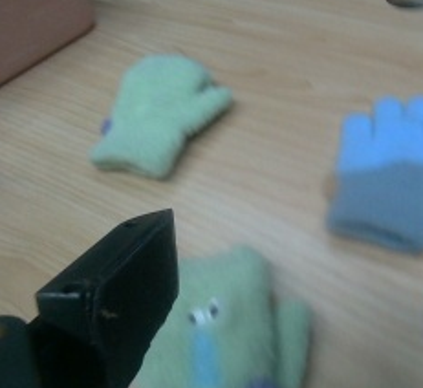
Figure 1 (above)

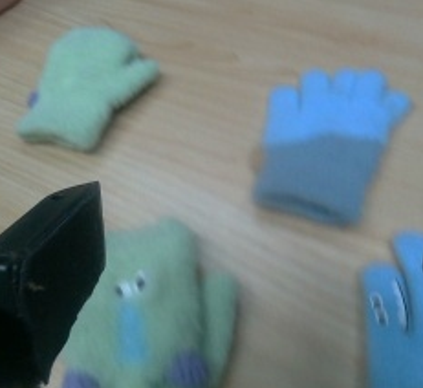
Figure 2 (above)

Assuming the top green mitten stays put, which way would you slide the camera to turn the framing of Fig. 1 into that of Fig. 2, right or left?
Right.
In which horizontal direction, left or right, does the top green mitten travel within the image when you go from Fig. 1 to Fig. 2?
Left.
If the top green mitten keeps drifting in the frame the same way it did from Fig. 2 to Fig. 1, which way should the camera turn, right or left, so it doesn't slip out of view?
Right.
